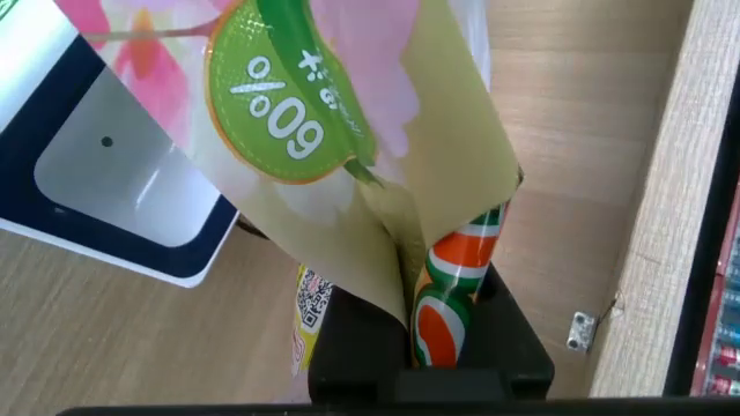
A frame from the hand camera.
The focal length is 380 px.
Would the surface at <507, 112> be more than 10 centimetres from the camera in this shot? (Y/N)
Y
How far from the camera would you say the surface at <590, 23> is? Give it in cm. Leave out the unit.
33.9
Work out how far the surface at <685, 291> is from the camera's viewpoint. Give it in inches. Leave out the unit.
7.2
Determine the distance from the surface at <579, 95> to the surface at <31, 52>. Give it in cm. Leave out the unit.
36.5
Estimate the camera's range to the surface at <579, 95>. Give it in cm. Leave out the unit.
32.7
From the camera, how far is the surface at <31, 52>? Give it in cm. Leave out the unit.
14.3
